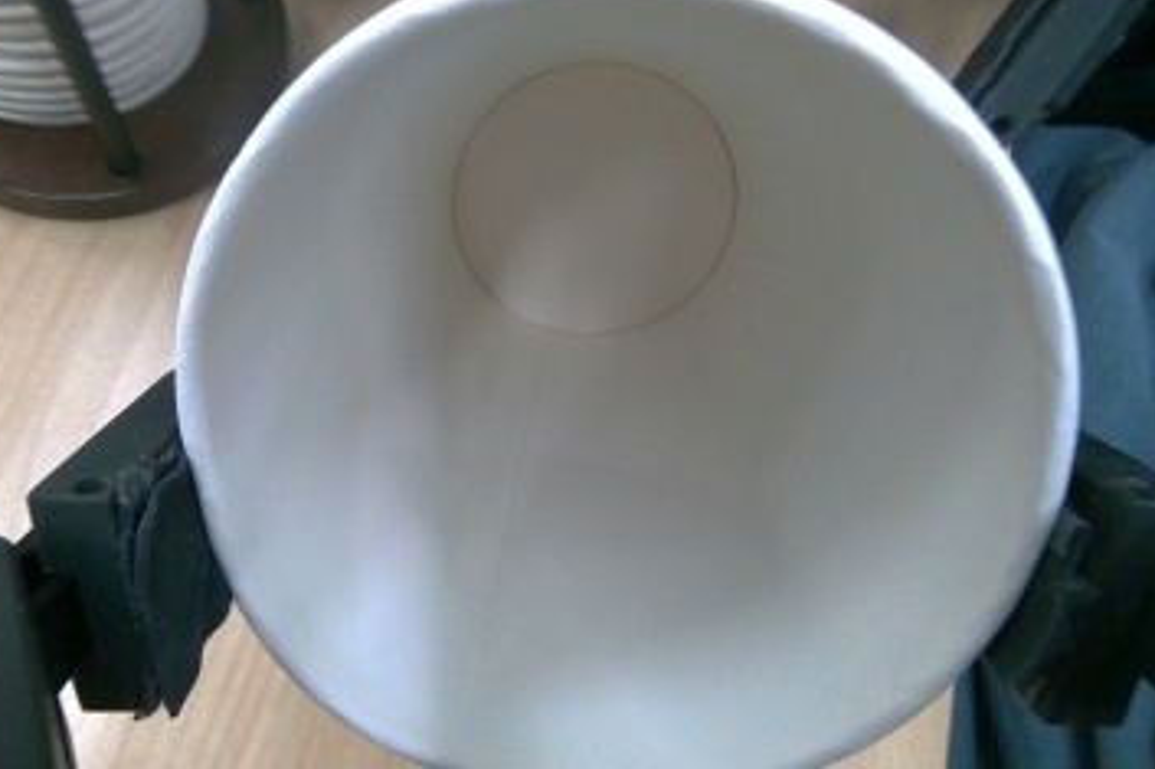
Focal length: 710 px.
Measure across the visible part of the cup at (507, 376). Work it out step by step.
Physical size ≈ 8.4 cm
Edge pixels: (178, 376), (1078, 376)
Apparent size = 1078 - 178 = 900 px
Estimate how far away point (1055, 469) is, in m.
0.065
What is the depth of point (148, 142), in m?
0.181
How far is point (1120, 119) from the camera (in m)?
0.273
